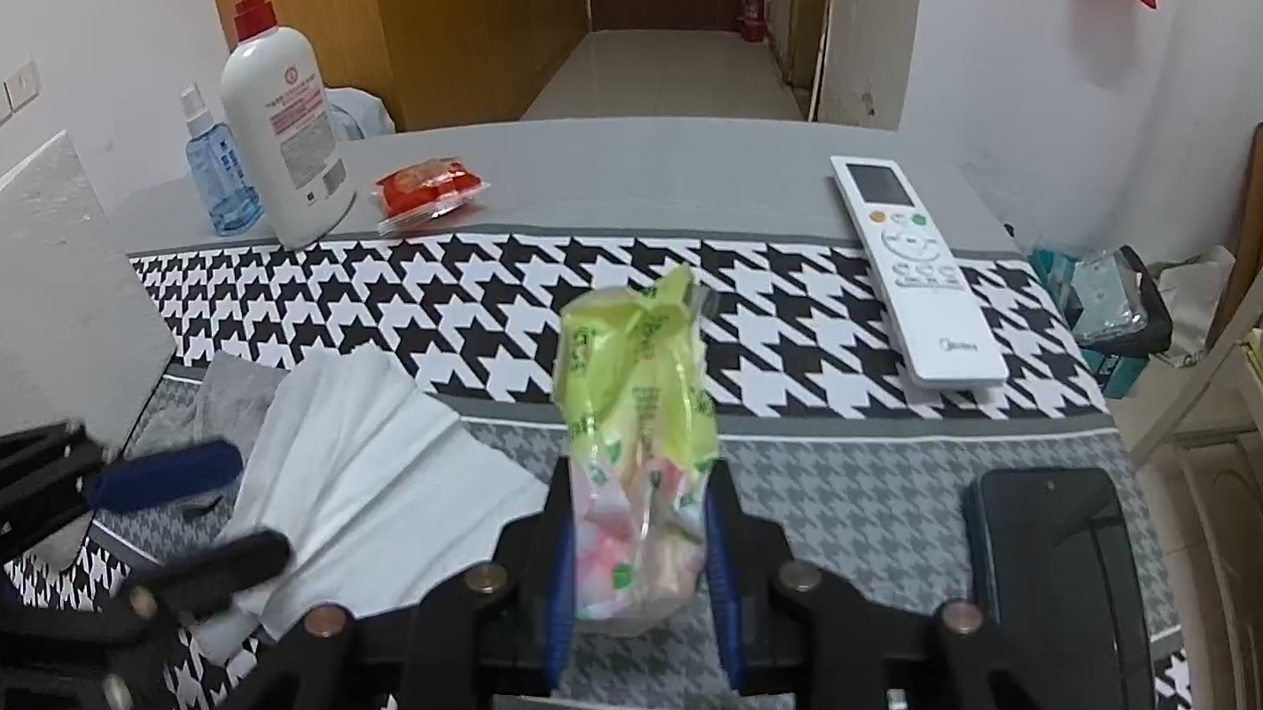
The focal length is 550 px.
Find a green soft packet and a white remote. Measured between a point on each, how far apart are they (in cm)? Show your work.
Green soft packet: pixel (636, 440), depth ≈ 10.9 cm
White remote: pixel (916, 272), depth ≈ 24.1 cm
Difference in the image plane ≈ 14.5 cm
Depth difference = 24.1 - 10.9 = 13.2 cm
Distance = √(difference in the image plane² + depth difference²) = √(14.5² + 13.2²) = 19.6 cm
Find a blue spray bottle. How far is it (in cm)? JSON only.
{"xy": [215, 175], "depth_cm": 31.2}
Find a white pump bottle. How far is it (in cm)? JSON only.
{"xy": [282, 130], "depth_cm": 26.4}
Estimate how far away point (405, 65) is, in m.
1.28
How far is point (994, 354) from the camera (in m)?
0.20
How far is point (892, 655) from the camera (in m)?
0.06
